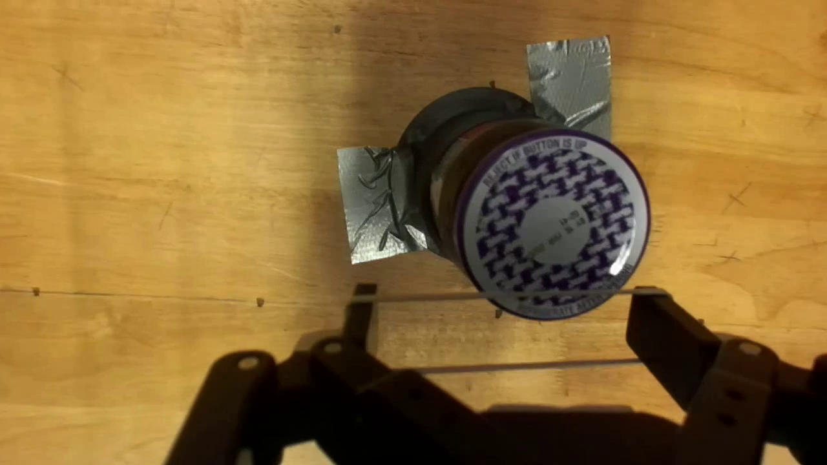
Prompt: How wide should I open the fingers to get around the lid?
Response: approximately 6.3 cm

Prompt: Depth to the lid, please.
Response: approximately 15.8 cm

